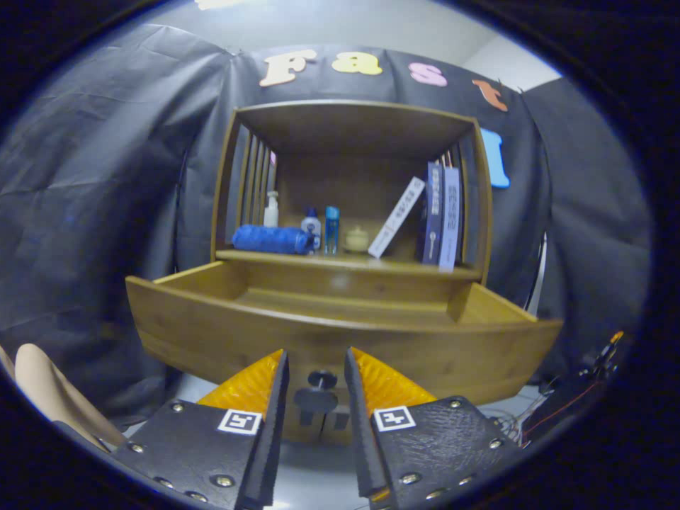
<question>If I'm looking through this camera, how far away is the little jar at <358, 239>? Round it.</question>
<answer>In camera coordinates, the little jar at <358, 239> has a depth of 63 centimeters.</answer>
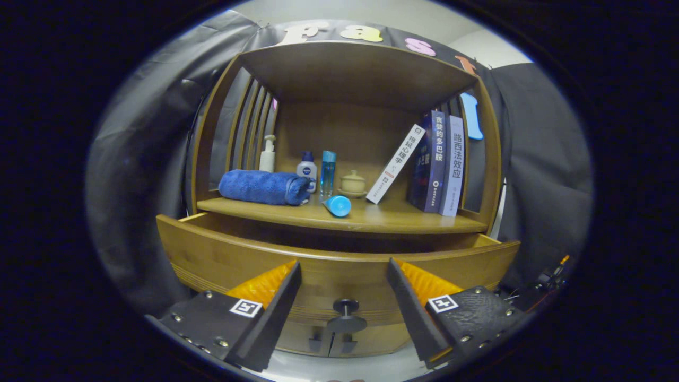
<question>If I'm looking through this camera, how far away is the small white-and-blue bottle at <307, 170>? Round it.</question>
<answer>In camera coordinates, the small white-and-blue bottle at <307, 170> has a depth of 49 centimeters.</answer>
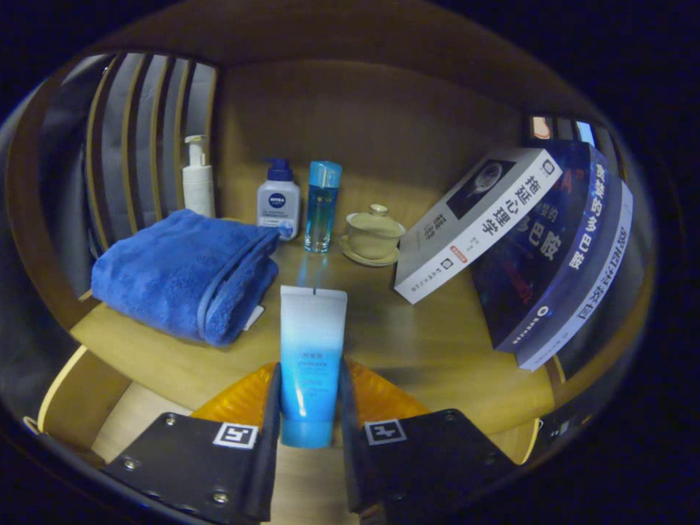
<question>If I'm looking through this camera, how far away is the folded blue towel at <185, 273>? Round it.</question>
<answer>In camera coordinates, the folded blue towel at <185, 273> has a depth of 15 centimeters.</answer>
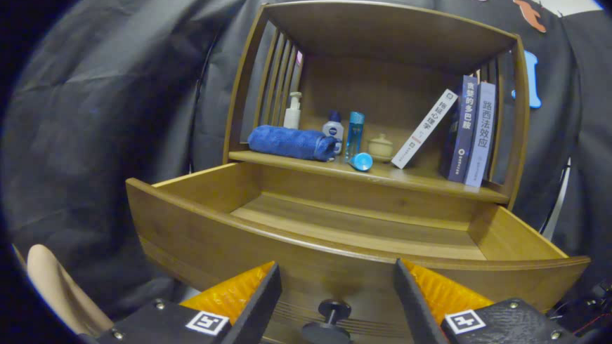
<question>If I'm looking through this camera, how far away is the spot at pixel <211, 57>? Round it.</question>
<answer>In camera coordinates, the spot at pixel <211, 57> has a depth of 72 centimeters.</answer>
